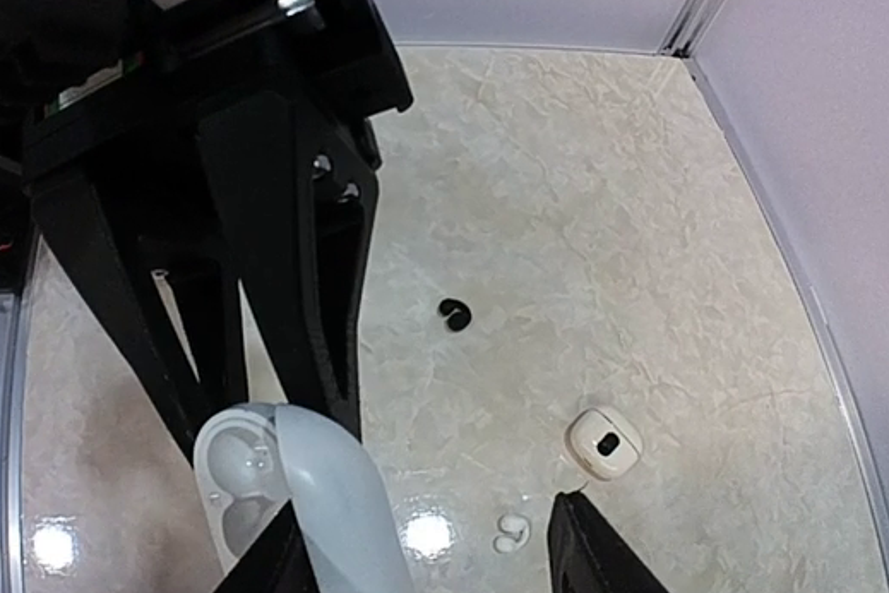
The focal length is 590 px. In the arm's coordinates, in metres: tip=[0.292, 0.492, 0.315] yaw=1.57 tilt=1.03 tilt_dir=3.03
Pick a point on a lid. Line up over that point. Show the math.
Lid: pixel (338, 508)
Going straight down, the gripper lands at: (357, 553)
Offset right in the image: about -0.018 m
Offset up in the image: about 0.002 m
Image right, in the arm's axes = (cos(yaw), sin(yaw)) = (cos(1.57), sin(1.57)) = (0.001, 1.000)
Image up, in the arm's axes = (-sin(yaw), cos(yaw)) = (-1.000, 0.001)
Move = offset right * image right + offset up * image up = -0.018 * (0.001, 1.000) + 0.002 * (-1.000, 0.001) = (-0.002, -0.018) m
New position = tip + move = (0.292, 0.492) + (-0.002, -0.018) = (0.290, 0.474) m
Length of the move = sqrt((-0.002)^2 + (-0.018)^2) = 0.018 m
Lined up to begin with (within 0.02 m)? 0.018 < 0.02, so yes
